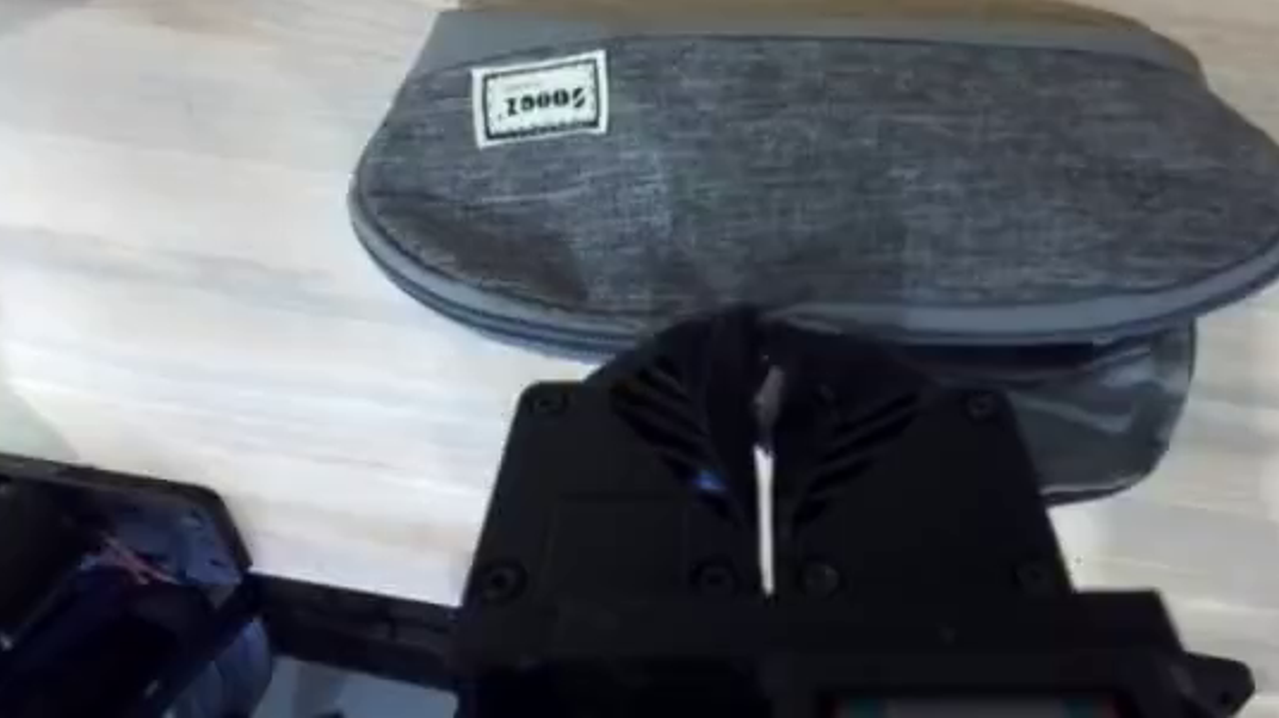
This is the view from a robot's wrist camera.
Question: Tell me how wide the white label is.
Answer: 0.020 meters

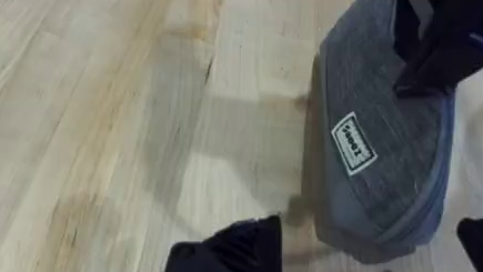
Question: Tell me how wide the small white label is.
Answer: 0.017 meters

